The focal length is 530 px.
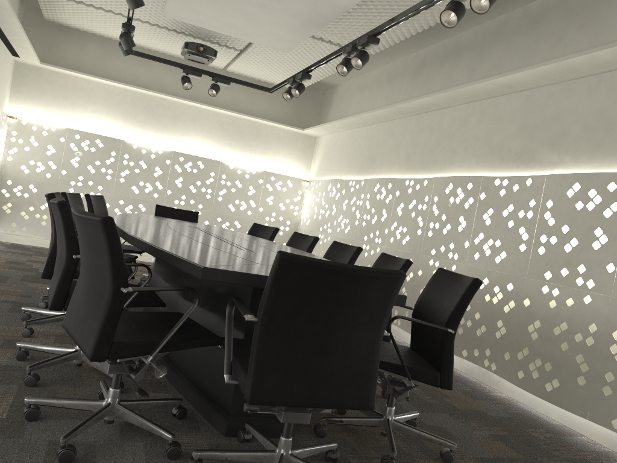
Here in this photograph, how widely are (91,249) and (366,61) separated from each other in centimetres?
232

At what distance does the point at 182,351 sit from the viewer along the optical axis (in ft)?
7.93

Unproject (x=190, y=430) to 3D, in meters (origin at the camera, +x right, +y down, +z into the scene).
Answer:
(-0.44, 0.75, 2.01)

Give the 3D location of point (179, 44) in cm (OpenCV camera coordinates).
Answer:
(-140, -203, 579)

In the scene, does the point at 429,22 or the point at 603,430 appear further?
the point at 429,22

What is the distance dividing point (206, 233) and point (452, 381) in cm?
207

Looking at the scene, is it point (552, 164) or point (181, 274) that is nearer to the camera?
point (181, 274)

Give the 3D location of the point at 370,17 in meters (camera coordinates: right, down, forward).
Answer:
(0.48, -1.65, 4.13)

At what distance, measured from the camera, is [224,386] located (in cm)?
206

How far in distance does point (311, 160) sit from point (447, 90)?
3412 millimetres

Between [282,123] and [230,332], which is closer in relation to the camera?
[230,332]

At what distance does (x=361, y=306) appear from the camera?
1.59 meters

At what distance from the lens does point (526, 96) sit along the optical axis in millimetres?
3679

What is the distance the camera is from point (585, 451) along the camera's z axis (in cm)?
260

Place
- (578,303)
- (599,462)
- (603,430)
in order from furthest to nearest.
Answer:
(578,303), (603,430), (599,462)

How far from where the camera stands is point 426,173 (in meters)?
4.67

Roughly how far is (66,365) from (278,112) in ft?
17.1

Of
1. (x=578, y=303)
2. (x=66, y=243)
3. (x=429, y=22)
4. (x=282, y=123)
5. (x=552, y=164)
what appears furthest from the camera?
(x=282, y=123)

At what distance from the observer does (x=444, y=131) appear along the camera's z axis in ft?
14.8

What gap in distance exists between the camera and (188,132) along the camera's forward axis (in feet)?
22.0

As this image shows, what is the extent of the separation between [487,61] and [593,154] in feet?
4.57

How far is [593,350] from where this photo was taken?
2.80 m

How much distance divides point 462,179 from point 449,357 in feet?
7.40
